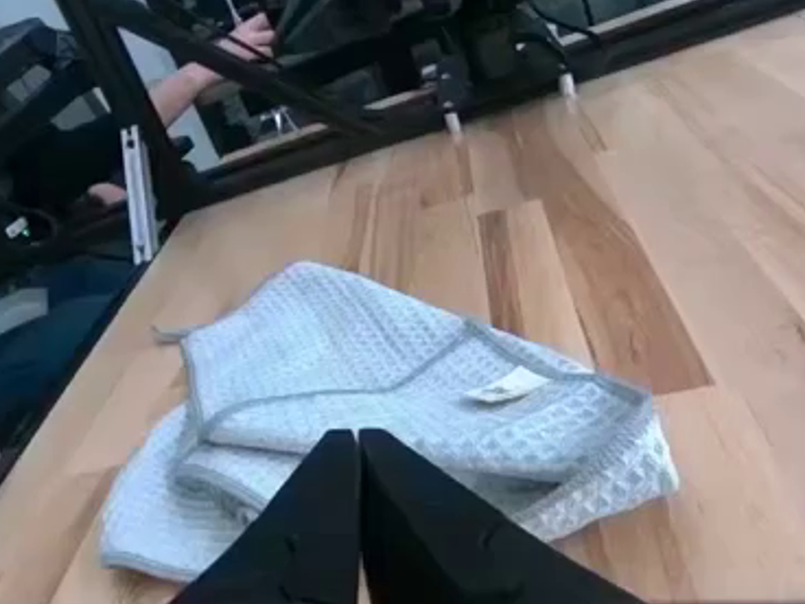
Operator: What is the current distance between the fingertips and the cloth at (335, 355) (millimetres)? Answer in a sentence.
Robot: Distance from the claw tips to the cloth at (335, 355) is estimated at 306mm.
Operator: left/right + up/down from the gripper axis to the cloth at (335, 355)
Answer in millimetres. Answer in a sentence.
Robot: The in-plane displacement from the gripper axis to the cloth at (335, 355) amounts to 10mm to the right and 100mm down.
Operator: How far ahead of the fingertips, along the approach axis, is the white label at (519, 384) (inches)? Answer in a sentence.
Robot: The axial distance from the jaws to the white label at (519, 384) is 7.6in.
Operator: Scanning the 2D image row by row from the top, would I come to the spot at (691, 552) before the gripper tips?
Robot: No.
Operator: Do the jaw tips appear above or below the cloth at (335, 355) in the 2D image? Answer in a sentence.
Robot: The jaw tips appear below the cloth at (335, 355) in the 2D image.
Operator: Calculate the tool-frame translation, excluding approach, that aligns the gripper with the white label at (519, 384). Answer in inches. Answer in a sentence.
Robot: To center the white label at (519, 384) on the tool axis, the gripper moves 3.4in to the right and 3.0in down.
